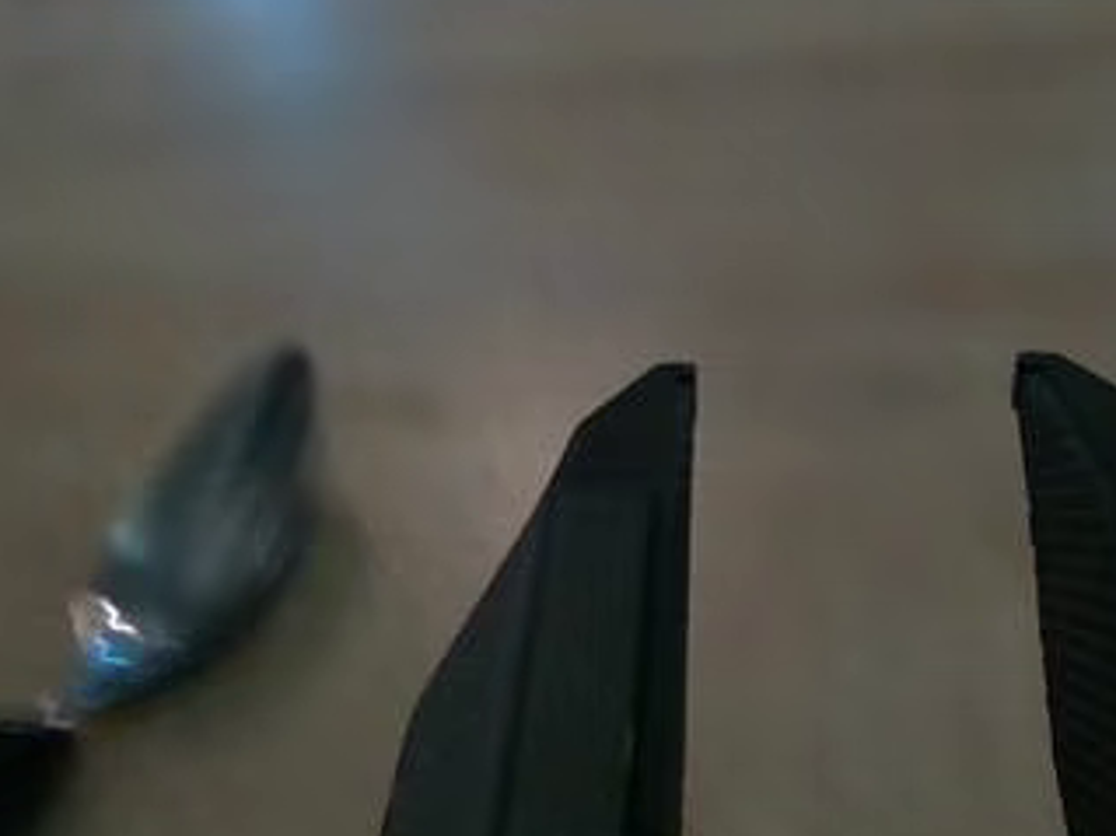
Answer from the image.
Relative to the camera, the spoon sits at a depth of 23.1 centimeters.
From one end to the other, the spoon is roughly 6.3 centimeters.
